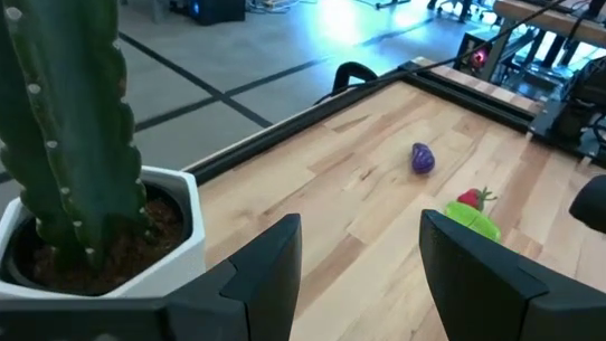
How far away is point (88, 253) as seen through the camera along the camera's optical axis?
0.244 m

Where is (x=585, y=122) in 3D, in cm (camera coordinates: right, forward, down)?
(53.8, 64.8, -9.1)

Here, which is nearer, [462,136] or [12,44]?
[12,44]

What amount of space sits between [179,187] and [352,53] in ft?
10.593

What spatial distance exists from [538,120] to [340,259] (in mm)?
579

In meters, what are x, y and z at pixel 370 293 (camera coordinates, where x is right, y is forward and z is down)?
(0.077, 0.405, 0.138)

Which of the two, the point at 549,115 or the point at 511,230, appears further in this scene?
the point at 549,115

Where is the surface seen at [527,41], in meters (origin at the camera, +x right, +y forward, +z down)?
(1.751, 2.682, -1.004)

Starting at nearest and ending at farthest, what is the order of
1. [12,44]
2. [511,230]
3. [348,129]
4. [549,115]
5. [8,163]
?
[12,44] < [8,163] < [511,230] < [348,129] < [549,115]

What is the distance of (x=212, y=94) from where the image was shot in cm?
245.3

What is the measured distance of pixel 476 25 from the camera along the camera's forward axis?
172.82 inches

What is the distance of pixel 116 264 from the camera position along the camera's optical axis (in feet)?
0.856

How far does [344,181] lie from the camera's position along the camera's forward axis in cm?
54.9

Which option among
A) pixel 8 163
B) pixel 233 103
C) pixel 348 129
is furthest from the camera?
pixel 233 103

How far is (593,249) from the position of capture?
1.606 ft

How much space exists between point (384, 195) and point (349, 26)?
147.52 inches

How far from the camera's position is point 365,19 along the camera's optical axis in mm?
4145

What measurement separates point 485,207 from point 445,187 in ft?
0.218

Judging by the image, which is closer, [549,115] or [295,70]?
[549,115]

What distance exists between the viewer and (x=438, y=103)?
794mm

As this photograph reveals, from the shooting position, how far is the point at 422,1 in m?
4.992

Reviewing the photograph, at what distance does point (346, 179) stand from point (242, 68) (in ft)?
7.991

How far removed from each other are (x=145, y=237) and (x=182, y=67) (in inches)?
105.14
